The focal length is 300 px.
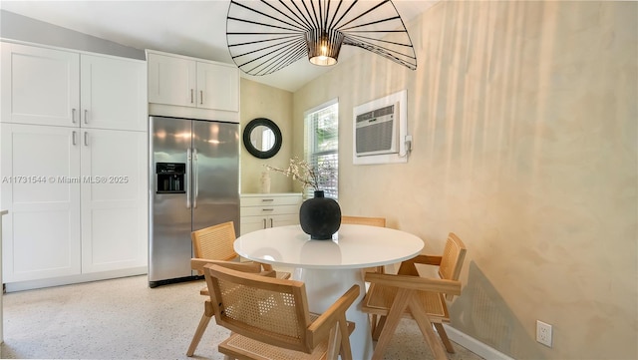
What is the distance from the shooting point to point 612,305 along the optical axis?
1317 mm

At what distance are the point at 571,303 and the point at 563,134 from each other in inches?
32.6

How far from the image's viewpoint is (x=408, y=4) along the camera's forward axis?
7.25ft

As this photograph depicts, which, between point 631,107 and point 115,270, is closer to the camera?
point 631,107

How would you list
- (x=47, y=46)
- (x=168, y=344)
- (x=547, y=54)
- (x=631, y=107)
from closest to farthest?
(x=631, y=107)
(x=547, y=54)
(x=168, y=344)
(x=47, y=46)

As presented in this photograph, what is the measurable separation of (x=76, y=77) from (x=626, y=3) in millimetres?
4032

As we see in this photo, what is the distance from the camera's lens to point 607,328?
1.33m

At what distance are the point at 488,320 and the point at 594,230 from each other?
80cm

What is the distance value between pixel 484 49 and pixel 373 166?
1278 mm

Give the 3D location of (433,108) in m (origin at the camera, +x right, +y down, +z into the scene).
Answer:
(0.83, -0.52, 2.16)

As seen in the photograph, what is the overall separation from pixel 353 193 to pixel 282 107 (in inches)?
76.0

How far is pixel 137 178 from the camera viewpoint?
3.15 metres

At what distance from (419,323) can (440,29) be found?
193 centimetres

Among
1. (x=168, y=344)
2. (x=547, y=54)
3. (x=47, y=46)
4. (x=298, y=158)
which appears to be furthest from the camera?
(x=298, y=158)

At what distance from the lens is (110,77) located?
3020 mm

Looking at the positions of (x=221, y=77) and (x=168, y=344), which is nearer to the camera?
(x=168, y=344)

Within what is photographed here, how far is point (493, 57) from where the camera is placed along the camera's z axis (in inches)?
69.7

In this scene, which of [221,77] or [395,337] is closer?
[395,337]

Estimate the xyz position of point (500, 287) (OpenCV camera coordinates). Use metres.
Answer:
(1.07, 0.63, 1.74)

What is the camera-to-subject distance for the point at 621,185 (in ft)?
4.21

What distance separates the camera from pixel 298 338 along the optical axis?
1029 millimetres

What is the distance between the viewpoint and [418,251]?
148 centimetres

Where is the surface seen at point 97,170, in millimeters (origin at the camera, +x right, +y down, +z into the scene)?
(-2231, -100, 2980)
